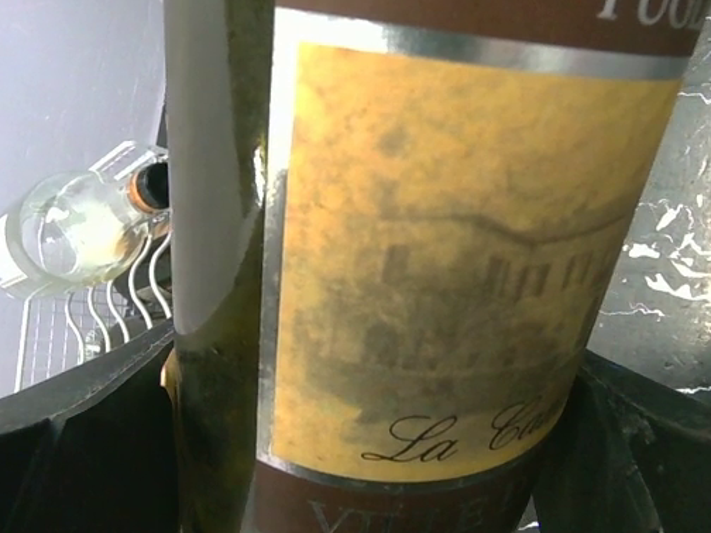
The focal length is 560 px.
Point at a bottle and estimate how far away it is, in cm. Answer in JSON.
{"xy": [82, 226], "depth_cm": 42.8}
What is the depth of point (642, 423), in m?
0.079
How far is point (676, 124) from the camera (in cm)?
28.2
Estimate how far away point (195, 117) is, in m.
0.073
